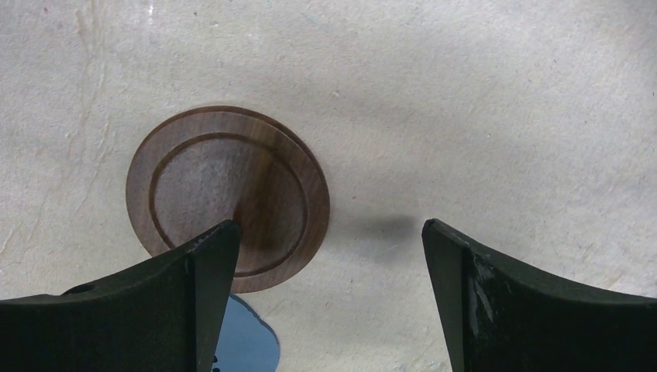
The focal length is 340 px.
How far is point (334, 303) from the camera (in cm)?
17.8
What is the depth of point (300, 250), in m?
0.158
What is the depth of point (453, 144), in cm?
15.0
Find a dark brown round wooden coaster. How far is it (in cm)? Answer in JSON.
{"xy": [222, 166], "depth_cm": 14.4}
